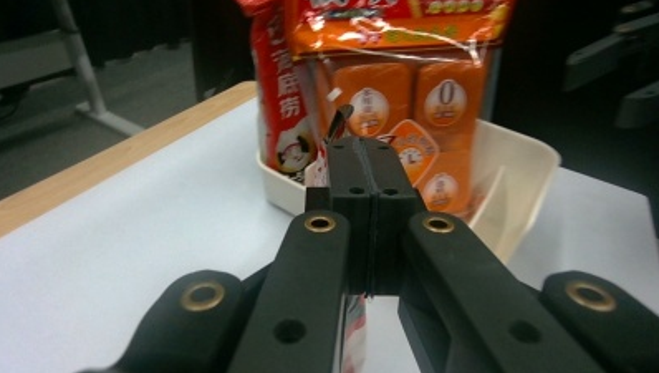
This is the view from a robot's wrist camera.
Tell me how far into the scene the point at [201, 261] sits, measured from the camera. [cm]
29.8 centimetres.

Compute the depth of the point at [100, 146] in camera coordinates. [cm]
152.4 centimetres.

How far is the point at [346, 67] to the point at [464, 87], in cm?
10.0 centimetres.

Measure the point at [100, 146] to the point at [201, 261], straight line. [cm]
151.8 centimetres.

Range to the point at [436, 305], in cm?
6.5 centimetres.

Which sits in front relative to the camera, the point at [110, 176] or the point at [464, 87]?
The point at [464, 87].

